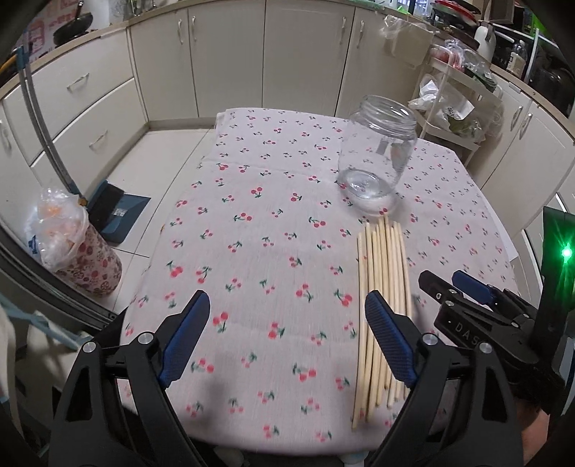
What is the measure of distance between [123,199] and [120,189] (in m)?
0.138

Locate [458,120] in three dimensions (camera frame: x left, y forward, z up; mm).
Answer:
(-674, 576, 440)

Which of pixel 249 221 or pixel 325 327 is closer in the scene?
pixel 325 327

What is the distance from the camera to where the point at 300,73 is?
795 millimetres

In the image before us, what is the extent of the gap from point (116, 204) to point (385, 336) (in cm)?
85.2

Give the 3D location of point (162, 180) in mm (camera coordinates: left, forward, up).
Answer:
(541, 852, 233)

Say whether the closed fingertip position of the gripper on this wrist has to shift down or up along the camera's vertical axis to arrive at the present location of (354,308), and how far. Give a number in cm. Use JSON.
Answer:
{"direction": "down", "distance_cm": 3.2}

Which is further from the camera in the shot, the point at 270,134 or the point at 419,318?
the point at 270,134

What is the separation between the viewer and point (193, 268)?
7.52 inches

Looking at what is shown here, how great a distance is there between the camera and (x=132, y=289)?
1.876ft

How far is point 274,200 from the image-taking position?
0.809 ft

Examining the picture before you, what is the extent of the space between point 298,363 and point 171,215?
19.5 centimetres

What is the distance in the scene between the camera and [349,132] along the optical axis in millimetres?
224

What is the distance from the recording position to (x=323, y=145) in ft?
1.062

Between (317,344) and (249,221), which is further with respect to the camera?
(249,221)

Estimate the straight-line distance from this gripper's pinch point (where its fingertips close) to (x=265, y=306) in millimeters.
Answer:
59

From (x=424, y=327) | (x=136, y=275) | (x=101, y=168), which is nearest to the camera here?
(x=424, y=327)

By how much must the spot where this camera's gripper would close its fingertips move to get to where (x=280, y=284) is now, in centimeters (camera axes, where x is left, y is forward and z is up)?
(0.4, 6.0, -1.0)

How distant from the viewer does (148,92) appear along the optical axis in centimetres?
87.5

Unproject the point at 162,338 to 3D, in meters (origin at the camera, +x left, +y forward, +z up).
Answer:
(0.049, 0.072, -0.042)

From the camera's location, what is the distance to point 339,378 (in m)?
0.151

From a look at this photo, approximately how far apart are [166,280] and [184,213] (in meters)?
0.077

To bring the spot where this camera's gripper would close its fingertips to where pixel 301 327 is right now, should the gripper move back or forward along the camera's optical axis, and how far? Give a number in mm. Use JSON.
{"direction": "forward", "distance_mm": 42}

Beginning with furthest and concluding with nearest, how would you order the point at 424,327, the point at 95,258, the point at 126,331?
the point at 95,258 → the point at 424,327 → the point at 126,331

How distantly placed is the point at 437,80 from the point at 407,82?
0.171 meters

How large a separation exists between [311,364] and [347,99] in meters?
1.051

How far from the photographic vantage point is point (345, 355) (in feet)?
0.531
